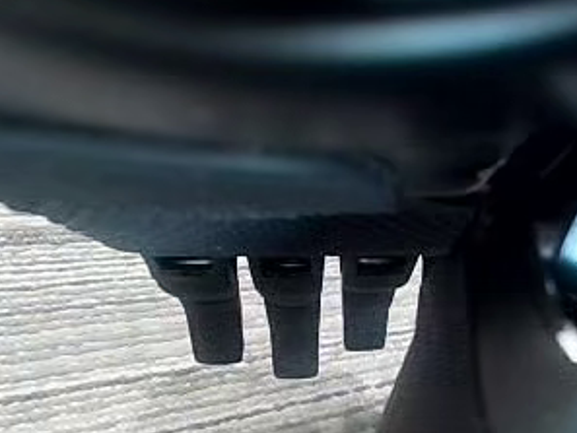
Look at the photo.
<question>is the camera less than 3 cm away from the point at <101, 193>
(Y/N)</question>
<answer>N</answer>
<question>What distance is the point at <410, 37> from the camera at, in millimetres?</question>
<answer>About 49 mm</answer>
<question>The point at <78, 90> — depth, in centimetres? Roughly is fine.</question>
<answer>About 6 cm</answer>
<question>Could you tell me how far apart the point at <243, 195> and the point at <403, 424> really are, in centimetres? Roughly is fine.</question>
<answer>About 3 cm</answer>
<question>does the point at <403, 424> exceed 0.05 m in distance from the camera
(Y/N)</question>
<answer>Y</answer>
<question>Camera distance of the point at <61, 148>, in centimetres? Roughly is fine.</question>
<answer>About 6 cm</answer>
